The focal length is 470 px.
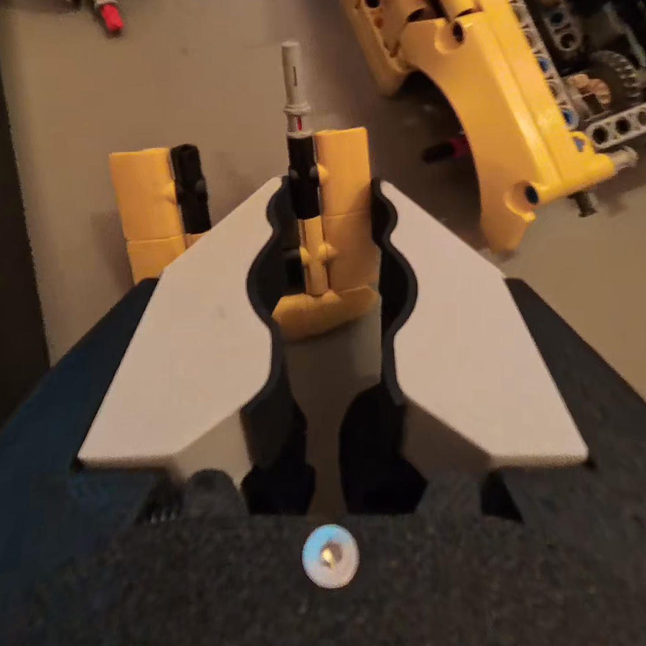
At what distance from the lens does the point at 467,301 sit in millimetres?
88

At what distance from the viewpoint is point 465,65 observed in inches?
4.47

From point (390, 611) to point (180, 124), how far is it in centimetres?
14.3

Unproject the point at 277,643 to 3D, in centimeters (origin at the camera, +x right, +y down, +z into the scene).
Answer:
(-0.4, 2.9, 5.1)

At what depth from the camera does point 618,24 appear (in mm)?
131

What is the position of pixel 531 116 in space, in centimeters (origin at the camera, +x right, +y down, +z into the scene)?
(5.5, -5.5, 11.3)

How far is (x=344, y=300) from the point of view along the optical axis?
0.469ft

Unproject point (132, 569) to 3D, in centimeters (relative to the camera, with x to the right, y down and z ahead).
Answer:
(-1.9, 2.4, 5.5)

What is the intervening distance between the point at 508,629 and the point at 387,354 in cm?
3.9

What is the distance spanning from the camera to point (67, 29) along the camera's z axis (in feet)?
0.46

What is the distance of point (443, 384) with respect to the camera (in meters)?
0.07

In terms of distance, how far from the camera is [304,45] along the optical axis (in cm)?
15.1

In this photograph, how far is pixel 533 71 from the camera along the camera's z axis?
112mm

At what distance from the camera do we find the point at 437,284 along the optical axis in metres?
0.09
